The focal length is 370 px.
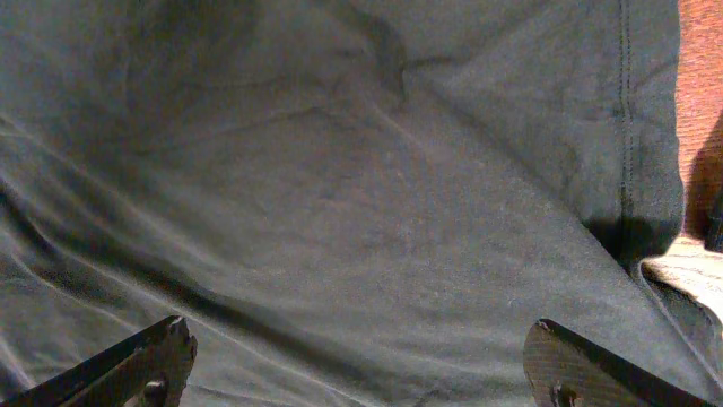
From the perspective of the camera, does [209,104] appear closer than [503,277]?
No

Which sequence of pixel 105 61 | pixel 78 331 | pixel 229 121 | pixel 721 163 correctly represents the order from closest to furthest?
pixel 721 163 → pixel 229 121 → pixel 105 61 → pixel 78 331

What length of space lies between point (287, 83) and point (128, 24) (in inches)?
5.78

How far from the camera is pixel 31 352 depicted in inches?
13.58

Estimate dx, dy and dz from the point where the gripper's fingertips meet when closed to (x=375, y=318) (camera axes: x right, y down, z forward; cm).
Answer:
(1.1, 3.9, 13.9)

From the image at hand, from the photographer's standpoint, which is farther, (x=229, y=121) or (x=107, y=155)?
(x=107, y=155)

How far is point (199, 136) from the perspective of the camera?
266 mm

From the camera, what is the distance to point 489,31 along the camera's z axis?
200mm

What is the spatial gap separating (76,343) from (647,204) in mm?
442

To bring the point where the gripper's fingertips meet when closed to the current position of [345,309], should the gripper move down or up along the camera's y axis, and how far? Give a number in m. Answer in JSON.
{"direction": "down", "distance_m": 0.035}

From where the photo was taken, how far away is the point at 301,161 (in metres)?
0.240

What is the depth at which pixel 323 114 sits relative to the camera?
0.765 feet

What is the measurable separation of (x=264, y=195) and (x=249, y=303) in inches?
3.13

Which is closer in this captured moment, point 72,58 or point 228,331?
point 228,331

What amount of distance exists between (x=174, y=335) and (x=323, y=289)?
15.9 centimetres

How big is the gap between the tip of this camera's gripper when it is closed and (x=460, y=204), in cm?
13.1

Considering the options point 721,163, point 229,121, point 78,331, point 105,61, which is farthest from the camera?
point 78,331

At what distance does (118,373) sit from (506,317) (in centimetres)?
19.4

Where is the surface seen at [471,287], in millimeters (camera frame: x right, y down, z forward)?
(66, 50, 213)

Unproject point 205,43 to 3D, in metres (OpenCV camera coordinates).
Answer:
(-0.108, -0.112, 0.258)

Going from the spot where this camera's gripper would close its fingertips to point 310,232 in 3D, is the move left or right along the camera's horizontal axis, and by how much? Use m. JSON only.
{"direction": "left", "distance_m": 0.031}

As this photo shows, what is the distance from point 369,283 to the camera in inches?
9.16

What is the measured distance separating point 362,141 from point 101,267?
0.817ft

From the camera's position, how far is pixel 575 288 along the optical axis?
0.646 feet

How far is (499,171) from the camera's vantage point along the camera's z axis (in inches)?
7.47

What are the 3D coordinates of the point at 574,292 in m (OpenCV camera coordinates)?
(0.117, 0.049, 0.197)

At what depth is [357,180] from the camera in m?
0.226
